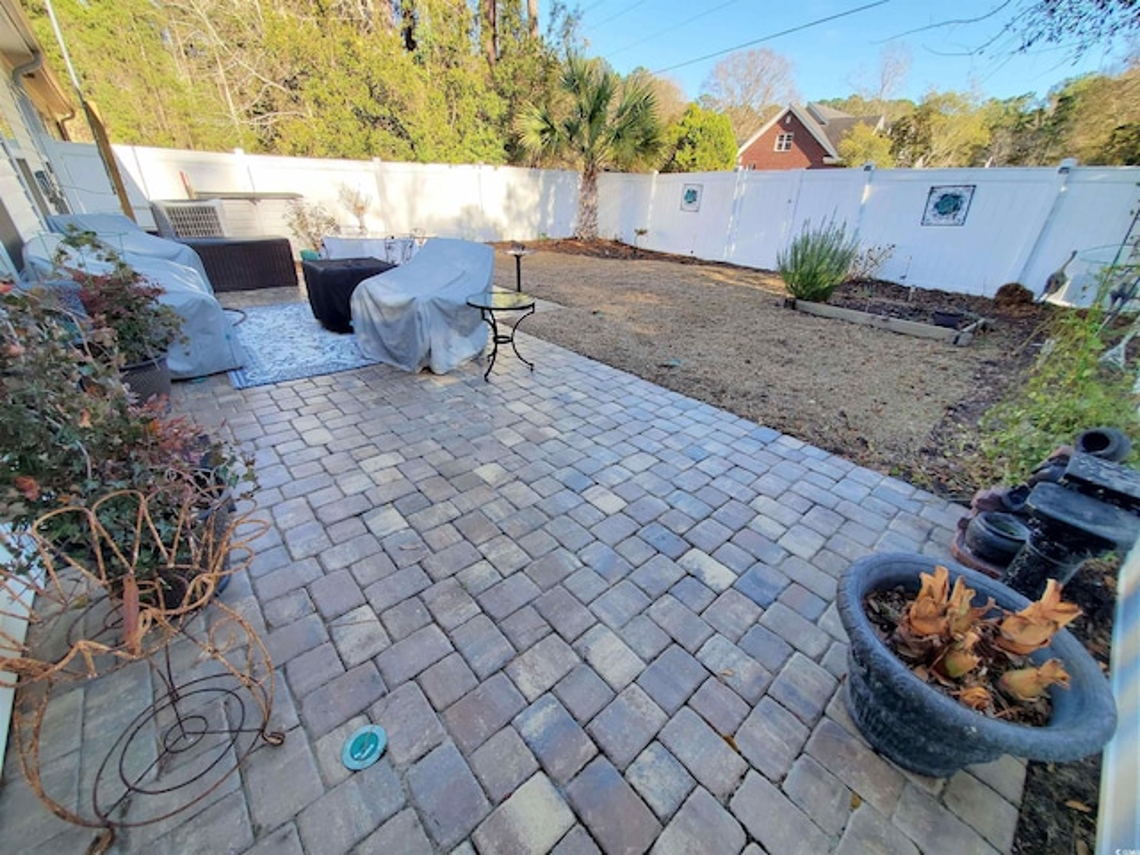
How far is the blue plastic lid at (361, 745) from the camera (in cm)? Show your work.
Edge pixels: (364, 725), (364, 770)
Physical size ≈ 13.1 cm
Size in pixels = 770 − 725 = 45 px
Focal length ≈ 460 px
Depth = focal length × physical size ÷ size in pixels = 460 × 13.1 ÷ 45 = 133.9 cm
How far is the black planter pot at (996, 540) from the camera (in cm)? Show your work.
Edge pixels: (968, 523), (1020, 549)
Physical size ≈ 24.8 cm
Size in pixels = √((1020 − 968)² + (549 − 523)²) = 58 px
Depth = focal length × physical size ÷ size in pixels = 460 × 24.8 ÷ 58 = 196.7 cm
